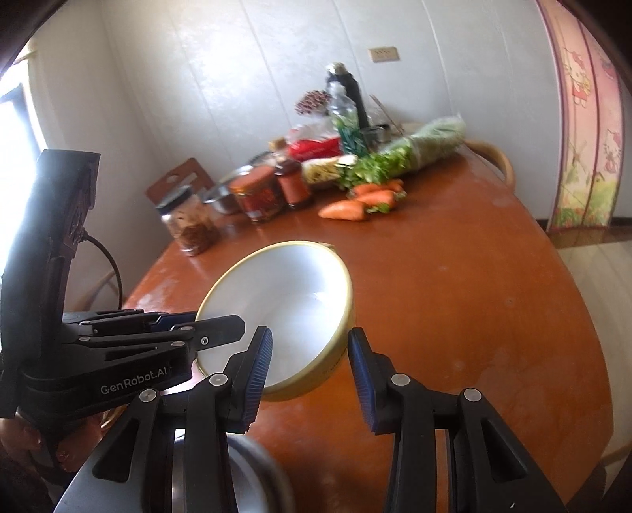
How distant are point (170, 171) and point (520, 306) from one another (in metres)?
1.483

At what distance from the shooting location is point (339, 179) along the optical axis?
18.91 inches

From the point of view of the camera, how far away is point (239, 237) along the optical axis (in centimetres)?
49.0

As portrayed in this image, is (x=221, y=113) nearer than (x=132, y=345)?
No

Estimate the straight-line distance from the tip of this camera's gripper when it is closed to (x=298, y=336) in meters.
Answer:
0.040

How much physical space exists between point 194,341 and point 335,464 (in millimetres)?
151

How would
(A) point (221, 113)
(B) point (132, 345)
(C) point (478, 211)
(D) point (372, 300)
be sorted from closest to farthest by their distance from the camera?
(B) point (132, 345)
(D) point (372, 300)
(C) point (478, 211)
(A) point (221, 113)

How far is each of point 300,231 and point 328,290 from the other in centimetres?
27.7

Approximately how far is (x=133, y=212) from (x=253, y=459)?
1.400 m

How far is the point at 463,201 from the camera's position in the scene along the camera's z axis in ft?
1.161

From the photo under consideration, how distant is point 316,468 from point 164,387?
15.3 cm

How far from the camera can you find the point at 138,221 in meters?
1.095

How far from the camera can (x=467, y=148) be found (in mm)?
518

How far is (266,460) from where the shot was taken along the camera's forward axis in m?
0.137

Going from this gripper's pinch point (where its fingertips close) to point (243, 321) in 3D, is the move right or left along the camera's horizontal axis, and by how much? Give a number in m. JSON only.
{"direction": "left", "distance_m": 0.048}

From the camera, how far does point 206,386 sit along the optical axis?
0.073m

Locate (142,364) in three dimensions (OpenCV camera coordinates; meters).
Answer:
(-0.067, 0.037, 0.074)

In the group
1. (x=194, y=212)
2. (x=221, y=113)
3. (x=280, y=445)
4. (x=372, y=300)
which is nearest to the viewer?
(x=280, y=445)

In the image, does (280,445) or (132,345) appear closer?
(132,345)

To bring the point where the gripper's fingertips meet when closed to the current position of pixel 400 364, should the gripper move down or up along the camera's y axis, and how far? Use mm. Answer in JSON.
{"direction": "down", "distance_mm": 51}

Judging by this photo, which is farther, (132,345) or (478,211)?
(478,211)

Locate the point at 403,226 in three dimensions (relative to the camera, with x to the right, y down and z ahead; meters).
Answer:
(0.141, -0.067, 0.353)

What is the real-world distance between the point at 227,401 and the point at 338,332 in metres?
0.063

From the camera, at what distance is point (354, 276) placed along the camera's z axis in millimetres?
310

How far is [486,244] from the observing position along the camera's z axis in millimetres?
272

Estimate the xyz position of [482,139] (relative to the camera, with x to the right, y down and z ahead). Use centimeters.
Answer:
(85.1, -65.2, 86.1)

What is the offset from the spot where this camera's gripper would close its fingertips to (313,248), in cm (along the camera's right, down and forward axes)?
(0.0, -5.2, 3.6)
